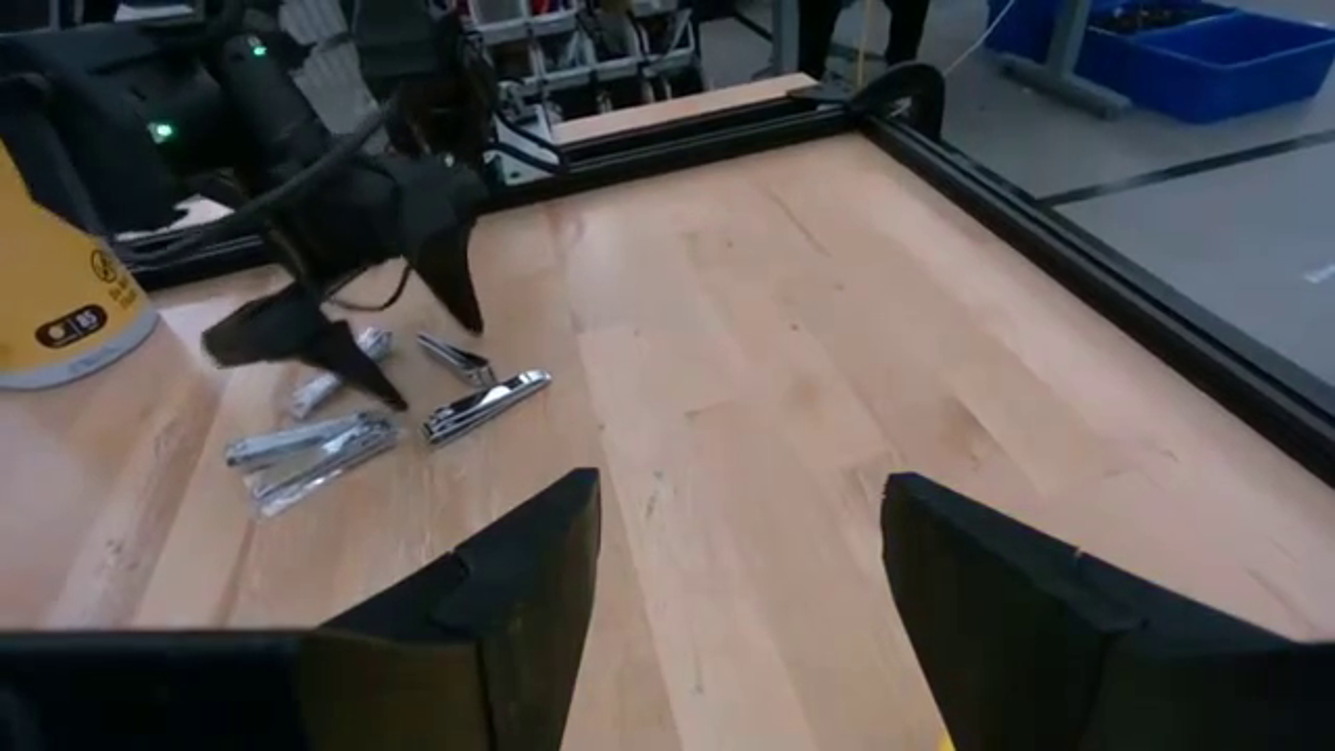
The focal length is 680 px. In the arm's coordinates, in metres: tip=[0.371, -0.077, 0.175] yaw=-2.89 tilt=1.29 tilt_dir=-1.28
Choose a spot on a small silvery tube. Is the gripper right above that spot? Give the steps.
Small silvery tube: pixel (307, 397)
Where the gripper would land: below the image
Error right in the image ≈ -0.262 m
Error up in the image ≈ 0.255 m
Image right, in the arm's axes = (cos(yaw), sin(yaw)) = (cos(-2.89), sin(-2.89)) = (-0.969, -0.249)
Image up, in the arm's axes = (-sin(yaw), cos(yaw)) = (0.249, -0.969)
Move = error right · image right + error up · image up = -0.262 · (-0.969, -0.249) + 0.255 · (0.249, -0.969) = (0.317, -0.182) m
New position = tip + move = (0.371, -0.077) + (0.317, -0.182) = (0.688, -0.259) m
Length of the move = √(0.317² + (-0.182)²) = 0.366 m
Lined up (within 0.02 m)? 0.366 ≥ 0.02, so no
